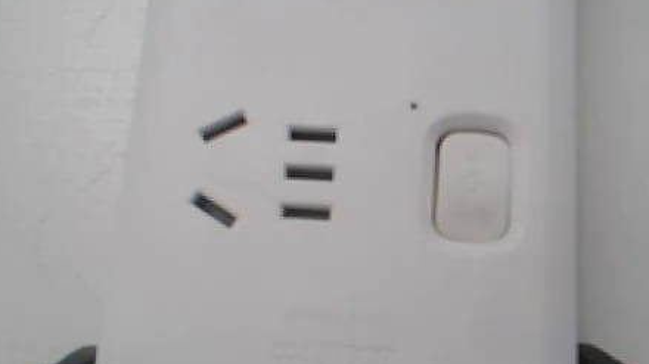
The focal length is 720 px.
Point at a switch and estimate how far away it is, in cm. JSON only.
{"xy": [474, 164], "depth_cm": 11.1}
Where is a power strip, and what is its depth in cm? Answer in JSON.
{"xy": [339, 341], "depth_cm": 10.3}
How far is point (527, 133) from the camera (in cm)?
11.2
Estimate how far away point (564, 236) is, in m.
0.11
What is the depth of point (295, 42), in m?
0.12
